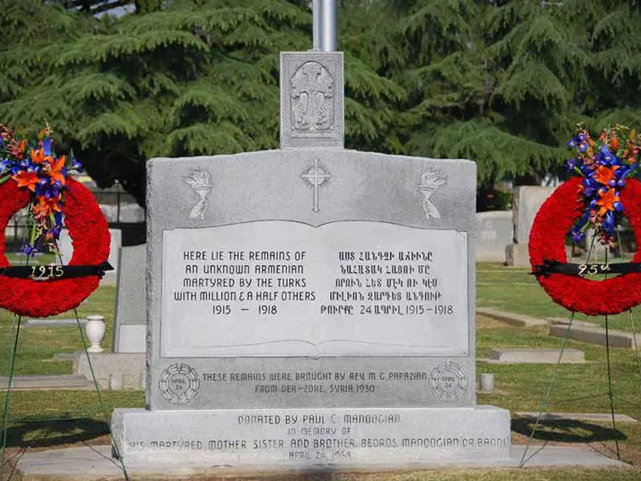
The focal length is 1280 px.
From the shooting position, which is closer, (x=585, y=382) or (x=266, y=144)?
(x=585, y=382)

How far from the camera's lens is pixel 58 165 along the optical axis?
9140 millimetres

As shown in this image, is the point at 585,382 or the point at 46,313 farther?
the point at 585,382

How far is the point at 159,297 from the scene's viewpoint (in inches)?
358

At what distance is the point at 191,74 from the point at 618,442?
32.3 meters

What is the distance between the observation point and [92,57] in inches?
1540

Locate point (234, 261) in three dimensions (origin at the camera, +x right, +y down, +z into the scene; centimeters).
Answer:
(-62, 15, 913)

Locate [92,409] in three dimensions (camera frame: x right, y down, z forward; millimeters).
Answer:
(-2129, 1576, 11898)

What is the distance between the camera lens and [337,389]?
30.2ft

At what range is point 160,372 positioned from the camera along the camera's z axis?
29.6 ft

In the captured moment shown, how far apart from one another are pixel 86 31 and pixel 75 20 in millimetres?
521

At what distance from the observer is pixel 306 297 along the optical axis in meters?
9.20

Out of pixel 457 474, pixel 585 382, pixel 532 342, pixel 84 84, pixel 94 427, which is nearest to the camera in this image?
pixel 457 474

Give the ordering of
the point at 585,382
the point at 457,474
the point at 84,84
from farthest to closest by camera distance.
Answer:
the point at 84,84 → the point at 585,382 → the point at 457,474

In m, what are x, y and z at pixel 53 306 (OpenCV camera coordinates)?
(-1.92, 0.47, 9.19)

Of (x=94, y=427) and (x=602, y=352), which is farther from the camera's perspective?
(x=602, y=352)

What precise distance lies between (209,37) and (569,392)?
30.0 m

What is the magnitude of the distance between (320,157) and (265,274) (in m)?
0.93

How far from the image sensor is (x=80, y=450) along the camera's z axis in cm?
963

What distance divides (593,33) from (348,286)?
36.6m

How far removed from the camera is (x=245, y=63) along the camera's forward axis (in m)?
41.2

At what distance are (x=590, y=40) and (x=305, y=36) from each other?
33.6ft

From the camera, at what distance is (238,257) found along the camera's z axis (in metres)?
9.13
